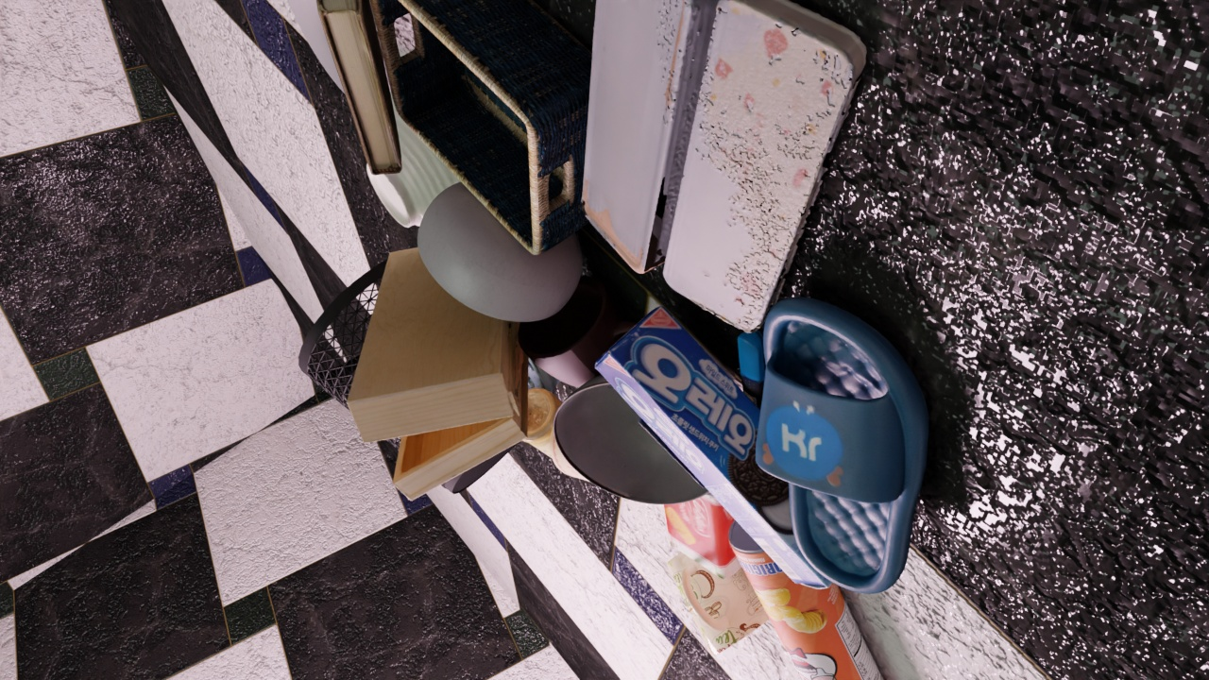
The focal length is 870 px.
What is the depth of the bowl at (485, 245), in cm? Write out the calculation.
Edges: (420, 223), (573, 294)
Physical span ≈ 13.5 cm
Span in the image = √((573 − 420)² + (294 − 223)²) = 169 px
Distance = focal length × physical span / span in the image = 870 × 13.5 / 169 = 69.5 cm
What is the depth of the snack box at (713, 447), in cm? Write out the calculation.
Edges: (609, 349), (829, 583)
Physical span ≈ 23.2 cm
Span in the image = √((829 − 609)² + (583 − 349)²) = 321 px
Distance = focal length × physical span / span in the image = 870 × 23.2 / 321 = 62.9 cm
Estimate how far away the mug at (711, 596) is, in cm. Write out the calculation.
Edges: (678, 552), (728, 647)
Physical span ≈ 10.4 cm
Span in the image = √((728 − 678)² + (647 − 552)²) = 107 px
Distance = focal length × physical span / span in the image = 870 × 10.4 / 107 = 84.6 cm
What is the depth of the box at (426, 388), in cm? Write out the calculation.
Edges: (415, 248), (415, 498)
Physical span ≈ 22.7 cm
Span in the image = 498 − 248 = 250 px
Distance = focal length × physical span / span in the image = 870 × 22.7 / 250 = 79.0 cm
